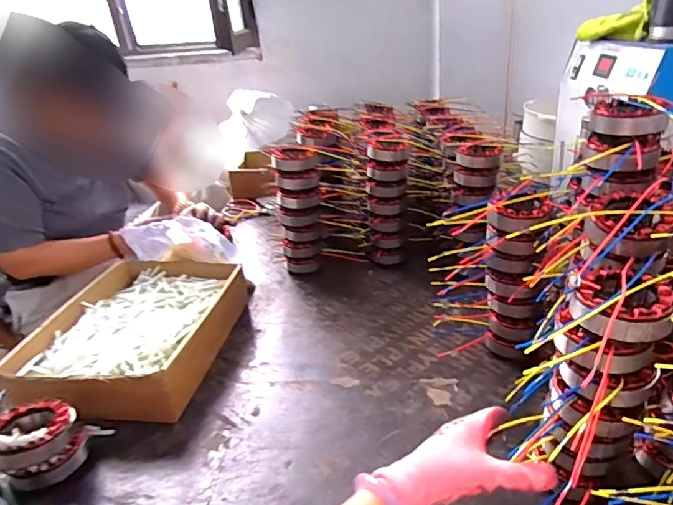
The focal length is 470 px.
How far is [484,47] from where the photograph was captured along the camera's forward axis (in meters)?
1.486

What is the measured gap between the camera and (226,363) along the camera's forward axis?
77.9cm

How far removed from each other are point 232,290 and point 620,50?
2.744 ft

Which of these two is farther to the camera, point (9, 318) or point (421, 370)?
point (9, 318)

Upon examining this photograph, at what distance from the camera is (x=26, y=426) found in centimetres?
63.2

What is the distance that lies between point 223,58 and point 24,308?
1.375 m

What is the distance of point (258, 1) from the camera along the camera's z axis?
1887 millimetres

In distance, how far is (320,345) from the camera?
79.6 cm

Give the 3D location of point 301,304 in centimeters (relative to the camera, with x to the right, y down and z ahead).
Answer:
(-6.4, 10.1, 91.1)

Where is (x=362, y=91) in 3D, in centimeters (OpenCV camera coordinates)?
(13.6, -81.7, 236.3)

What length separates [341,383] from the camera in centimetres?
71.3

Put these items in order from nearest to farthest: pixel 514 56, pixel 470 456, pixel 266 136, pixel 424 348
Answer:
pixel 470 456, pixel 424 348, pixel 514 56, pixel 266 136

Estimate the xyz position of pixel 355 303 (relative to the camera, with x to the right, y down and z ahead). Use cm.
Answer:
(3.9, 10.0, 91.0)

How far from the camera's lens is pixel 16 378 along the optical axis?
0.654 m

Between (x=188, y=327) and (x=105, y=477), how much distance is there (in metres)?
0.214

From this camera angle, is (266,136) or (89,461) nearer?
(89,461)

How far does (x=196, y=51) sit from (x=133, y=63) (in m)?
0.287

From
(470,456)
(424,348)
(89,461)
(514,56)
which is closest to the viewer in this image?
(470,456)

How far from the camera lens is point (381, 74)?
232.8cm

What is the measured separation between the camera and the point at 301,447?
0.615 metres

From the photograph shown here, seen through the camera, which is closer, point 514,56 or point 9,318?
point 9,318

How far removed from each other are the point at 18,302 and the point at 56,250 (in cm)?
24.1

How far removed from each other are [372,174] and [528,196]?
0.387 m
